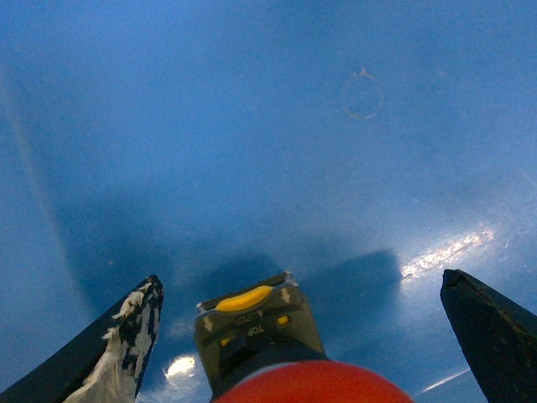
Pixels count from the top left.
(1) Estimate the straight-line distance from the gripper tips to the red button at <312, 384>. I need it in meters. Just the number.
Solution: 0.043
